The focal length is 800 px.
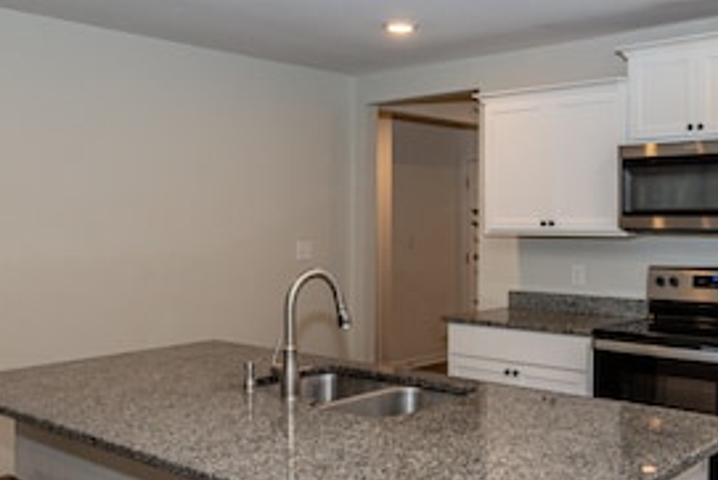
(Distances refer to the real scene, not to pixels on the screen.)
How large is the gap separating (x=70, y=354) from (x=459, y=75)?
269cm

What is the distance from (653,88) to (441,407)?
6.96 feet

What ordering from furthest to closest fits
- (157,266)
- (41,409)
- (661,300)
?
(157,266), (661,300), (41,409)

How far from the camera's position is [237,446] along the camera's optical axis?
186cm

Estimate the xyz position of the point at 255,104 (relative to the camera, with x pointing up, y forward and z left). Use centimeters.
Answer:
(84, 507, 60)

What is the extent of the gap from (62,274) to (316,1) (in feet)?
6.24

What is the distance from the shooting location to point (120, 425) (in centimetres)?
209

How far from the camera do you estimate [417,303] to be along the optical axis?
725 centimetres

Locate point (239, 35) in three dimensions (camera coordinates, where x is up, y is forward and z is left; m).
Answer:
(1.11, 4.47, 0.62)

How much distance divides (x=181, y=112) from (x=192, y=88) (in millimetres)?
160

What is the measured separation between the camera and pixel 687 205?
3.45 metres

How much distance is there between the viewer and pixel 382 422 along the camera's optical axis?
2037mm

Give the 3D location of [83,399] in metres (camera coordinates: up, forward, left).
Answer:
(-0.44, 2.39, 0.75)

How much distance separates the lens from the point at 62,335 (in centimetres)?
432

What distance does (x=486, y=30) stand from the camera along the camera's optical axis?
4.12m

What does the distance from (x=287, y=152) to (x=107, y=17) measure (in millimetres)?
1412

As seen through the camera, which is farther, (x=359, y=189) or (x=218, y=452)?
(x=359, y=189)

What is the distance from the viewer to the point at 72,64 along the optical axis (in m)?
4.35

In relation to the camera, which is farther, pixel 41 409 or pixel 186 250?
pixel 186 250

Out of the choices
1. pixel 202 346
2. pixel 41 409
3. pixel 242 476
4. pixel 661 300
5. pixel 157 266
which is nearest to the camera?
pixel 242 476

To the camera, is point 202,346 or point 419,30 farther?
point 419,30

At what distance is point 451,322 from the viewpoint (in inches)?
169

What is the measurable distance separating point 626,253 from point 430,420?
2.47 meters
